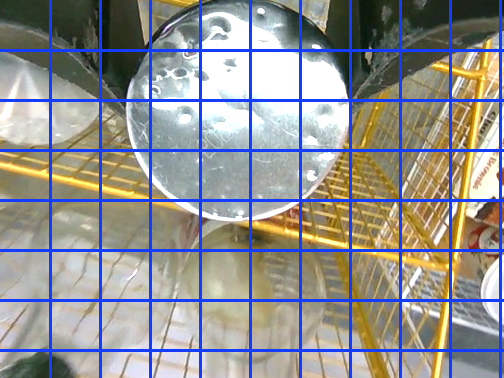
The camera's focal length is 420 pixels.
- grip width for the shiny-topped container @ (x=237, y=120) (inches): 2.2
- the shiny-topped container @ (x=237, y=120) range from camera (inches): 4.2
